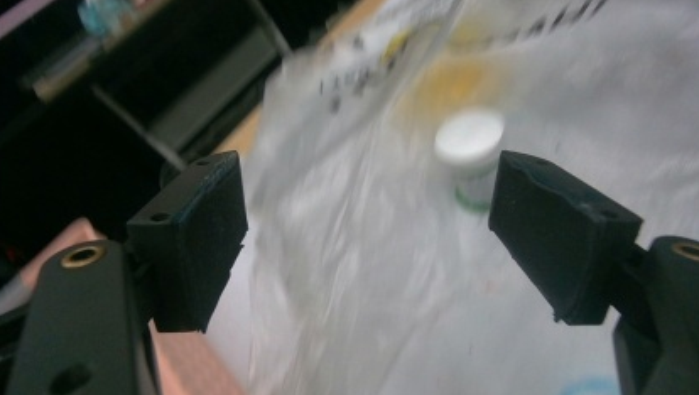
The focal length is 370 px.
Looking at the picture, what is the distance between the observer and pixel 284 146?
14.89 inches

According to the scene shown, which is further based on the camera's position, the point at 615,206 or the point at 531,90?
the point at 531,90

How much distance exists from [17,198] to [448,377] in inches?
72.54

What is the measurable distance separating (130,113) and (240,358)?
1.525 m

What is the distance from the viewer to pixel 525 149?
25.6cm

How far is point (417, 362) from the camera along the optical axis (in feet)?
0.667

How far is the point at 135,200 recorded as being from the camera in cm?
165.9

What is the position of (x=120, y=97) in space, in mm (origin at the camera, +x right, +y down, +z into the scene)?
(-899, -394, 1433)

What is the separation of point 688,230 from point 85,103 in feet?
5.536

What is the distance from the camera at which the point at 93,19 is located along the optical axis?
111.1 cm

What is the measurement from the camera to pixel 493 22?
0.360 m

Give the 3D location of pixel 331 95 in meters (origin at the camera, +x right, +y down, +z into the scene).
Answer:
(-0.019, -0.107, 0.385)

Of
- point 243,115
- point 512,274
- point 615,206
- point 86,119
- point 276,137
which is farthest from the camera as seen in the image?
point 243,115

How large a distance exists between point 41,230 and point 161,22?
115.0 centimetres

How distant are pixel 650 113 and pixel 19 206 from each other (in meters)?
1.944

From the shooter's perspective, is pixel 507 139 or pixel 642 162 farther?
pixel 507 139

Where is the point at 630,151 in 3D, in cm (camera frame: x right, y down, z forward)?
(17.1, -2.8, 22.2)

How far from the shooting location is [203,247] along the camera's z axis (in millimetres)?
83

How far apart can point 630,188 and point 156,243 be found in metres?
0.242

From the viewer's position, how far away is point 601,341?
0.172 m

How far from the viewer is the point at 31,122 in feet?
2.740

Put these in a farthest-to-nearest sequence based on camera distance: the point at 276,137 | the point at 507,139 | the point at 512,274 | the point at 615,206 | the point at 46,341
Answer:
1. the point at 276,137
2. the point at 507,139
3. the point at 512,274
4. the point at 615,206
5. the point at 46,341
